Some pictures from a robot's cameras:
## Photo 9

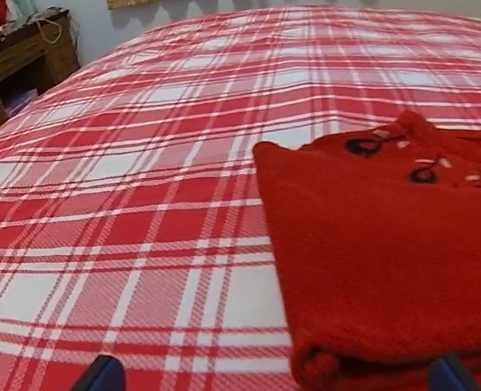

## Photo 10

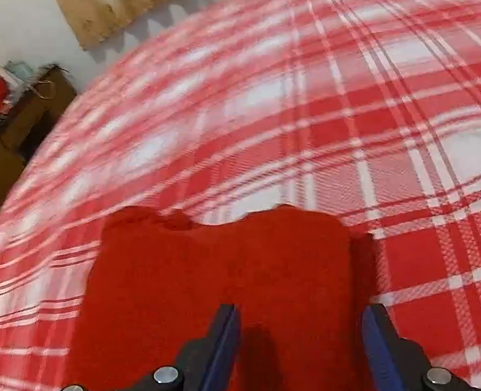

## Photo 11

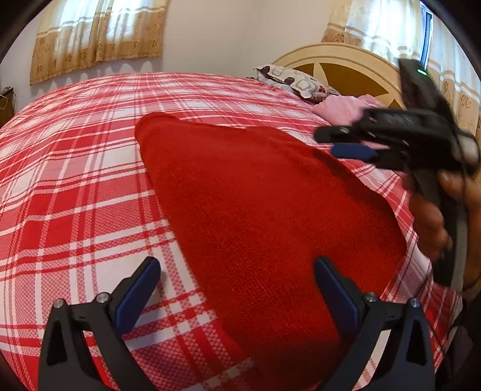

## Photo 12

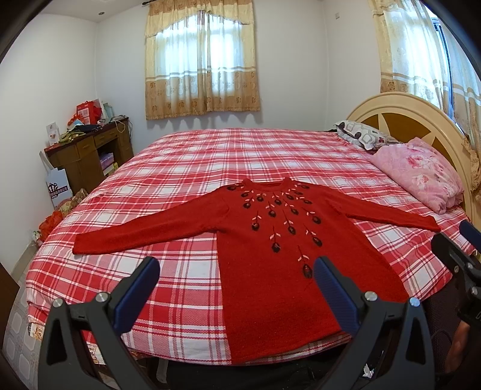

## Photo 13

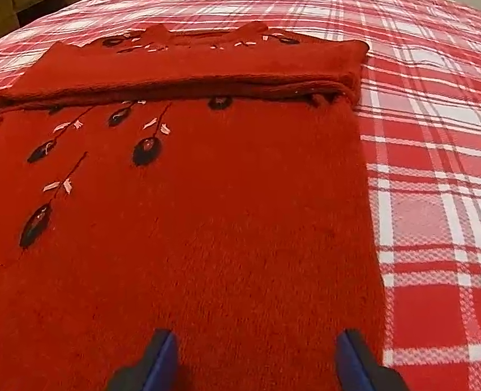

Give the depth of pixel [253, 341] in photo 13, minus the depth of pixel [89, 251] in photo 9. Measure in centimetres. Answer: -11.0
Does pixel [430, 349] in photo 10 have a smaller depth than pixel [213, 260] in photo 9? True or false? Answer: True.
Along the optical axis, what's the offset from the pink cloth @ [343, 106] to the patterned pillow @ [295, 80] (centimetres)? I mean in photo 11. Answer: 24.8
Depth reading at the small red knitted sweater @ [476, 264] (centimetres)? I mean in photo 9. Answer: 15.0
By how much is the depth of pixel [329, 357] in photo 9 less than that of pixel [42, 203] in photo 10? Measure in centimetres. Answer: 43.3
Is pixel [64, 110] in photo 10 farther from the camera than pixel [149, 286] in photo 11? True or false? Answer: True.
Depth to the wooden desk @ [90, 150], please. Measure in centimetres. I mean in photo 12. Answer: 139.2
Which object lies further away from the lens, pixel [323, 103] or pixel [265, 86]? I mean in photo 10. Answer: pixel [265, 86]
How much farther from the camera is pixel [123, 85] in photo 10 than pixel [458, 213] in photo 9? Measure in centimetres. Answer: 63.0
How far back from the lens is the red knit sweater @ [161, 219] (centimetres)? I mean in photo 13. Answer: 17.8
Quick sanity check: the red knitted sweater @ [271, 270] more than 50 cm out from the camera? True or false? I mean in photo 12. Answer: False.
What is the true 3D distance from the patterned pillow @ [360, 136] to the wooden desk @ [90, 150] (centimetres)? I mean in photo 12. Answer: 240.2
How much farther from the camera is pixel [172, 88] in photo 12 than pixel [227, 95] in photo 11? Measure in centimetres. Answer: 136.0
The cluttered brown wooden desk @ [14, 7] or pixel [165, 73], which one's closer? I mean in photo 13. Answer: pixel [165, 73]
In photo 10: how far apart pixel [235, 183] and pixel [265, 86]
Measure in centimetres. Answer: 15.7
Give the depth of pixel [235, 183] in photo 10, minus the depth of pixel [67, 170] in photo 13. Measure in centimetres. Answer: 6.1
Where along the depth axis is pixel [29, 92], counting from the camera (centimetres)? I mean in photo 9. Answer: 180.5
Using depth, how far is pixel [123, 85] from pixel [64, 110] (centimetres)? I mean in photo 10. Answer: 158.1
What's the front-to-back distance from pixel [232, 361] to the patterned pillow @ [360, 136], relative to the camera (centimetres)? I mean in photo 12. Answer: 83.1
